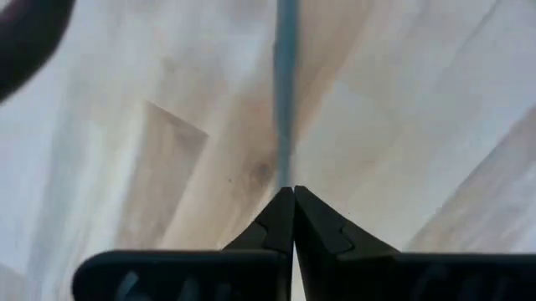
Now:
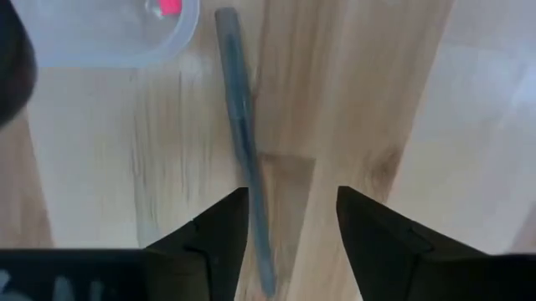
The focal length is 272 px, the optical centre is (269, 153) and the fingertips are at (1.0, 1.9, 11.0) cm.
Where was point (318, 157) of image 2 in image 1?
[210, 136]
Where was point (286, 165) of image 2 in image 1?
[184, 131]
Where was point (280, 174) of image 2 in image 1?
[178, 137]
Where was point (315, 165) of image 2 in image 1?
[206, 142]
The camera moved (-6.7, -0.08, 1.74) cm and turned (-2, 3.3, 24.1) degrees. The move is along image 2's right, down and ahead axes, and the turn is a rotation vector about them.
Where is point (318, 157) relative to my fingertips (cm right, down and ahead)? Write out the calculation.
Match in image 1: (210, 136)
Lens distortion: small
Without the rotation = (210, 136) rotated by (2, -3.3, -24.1) degrees = (190, 156)
Parallax in x = 190 - 318 = -128 px
Pixels from centre = 190 - 269 = -79 px
Depth = (focal length * move right - pixels from centre * move ahead) / parallax = (272 * (-6.7) - (-79) * 1.74) / (-128) = (-1822.4 - (-137.46)) / (-128) = -1684.94 / (-128) = 13.2 cm
Right of the camera = (x - centre x) * depth / focal length = (318 - 269) * 13.2 / 272 = 2.4 cm
Down from the camera = (y - centre y) * depth / focal length = (157 - 153) * 13.2 / 272 = 0.2 cm
Offset = (right, down, depth) - fingertips = (2.4, 0.2, 13.2) - (1.0, 1.9, 11.0) = (1.4, -1.7, 2.2) cm
If I closed now, would that point be between the fingertips? no
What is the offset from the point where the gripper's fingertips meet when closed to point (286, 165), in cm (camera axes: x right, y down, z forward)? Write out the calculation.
Match in image 1: (184, 131)
Lens distortion: small
Without the rotation = (184, 131) rotated by (2, -3.3, -24.1) degrees = (163, 162)
Parallax in x = 163 - 286 = -123 px
Pixels from centre = 163 - 269 = -106 px
Depth = (focal length * move right - pixels from centre * move ahead) / parallax = (272 * (-6.7) - (-106) * 1.74) / (-123) = (-1822.4 - (-184.44)) / (-123) = -1637.96 / (-123) = 13.3 cm
Right of the camera = (x - centre x) * depth / focal length = (286 - 269) * 13.3 / 272 = 0.8 cm
Down from the camera = (y - centre y) * depth / focal length = (165 - 153) * 13.3 / 272 = 0.6 cm
Offset = (right, down, depth) - fingertips = (0.8, 0.6, 13.3) - (1.0, 1.9, 11.0) = (-0.2, -1.3, 2.3) cm
If I closed now, would that point be between the fingertips? no
